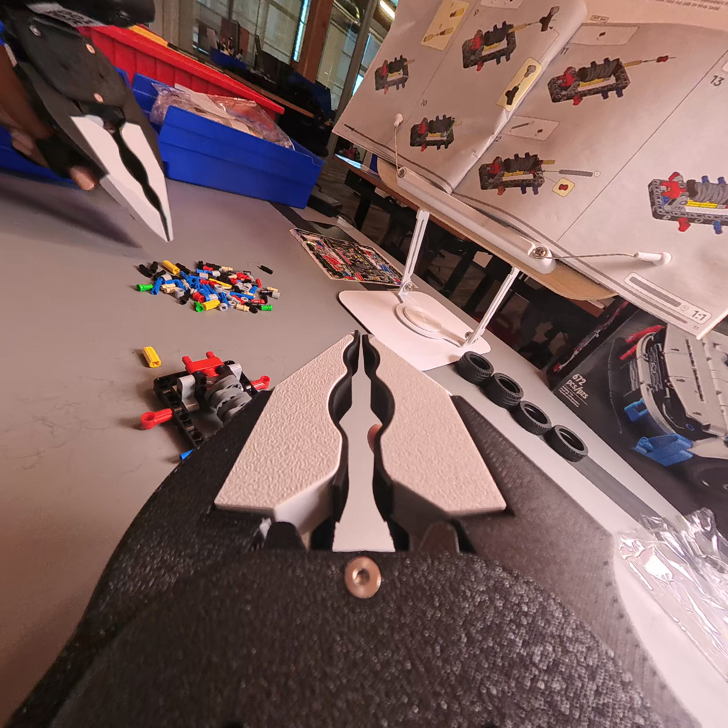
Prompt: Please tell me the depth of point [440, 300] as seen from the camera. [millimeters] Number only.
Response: 581

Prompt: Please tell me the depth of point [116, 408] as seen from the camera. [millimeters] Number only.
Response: 188

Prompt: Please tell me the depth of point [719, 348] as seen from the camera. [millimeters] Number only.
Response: 324

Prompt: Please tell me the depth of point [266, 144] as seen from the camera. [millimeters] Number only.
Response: 535

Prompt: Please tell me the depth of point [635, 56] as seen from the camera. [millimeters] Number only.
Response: 263

